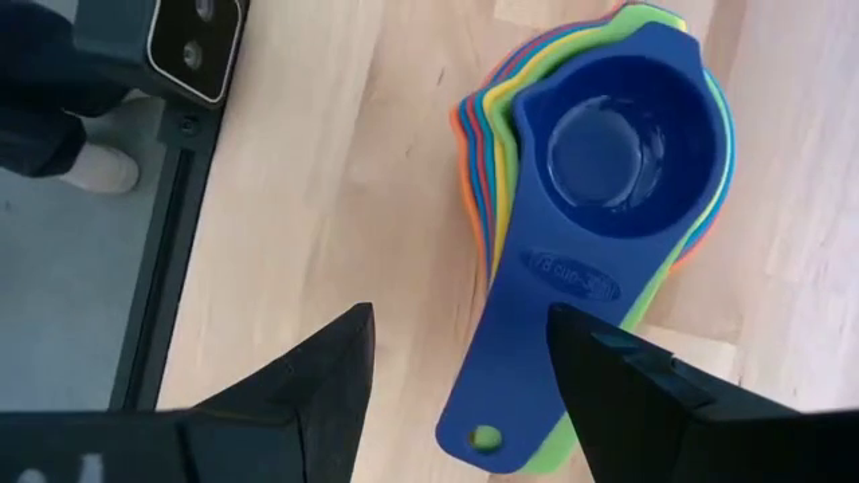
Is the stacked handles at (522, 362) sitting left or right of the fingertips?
Right
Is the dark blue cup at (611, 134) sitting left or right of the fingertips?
Right
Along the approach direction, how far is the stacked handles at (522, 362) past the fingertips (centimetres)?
0.6 cm
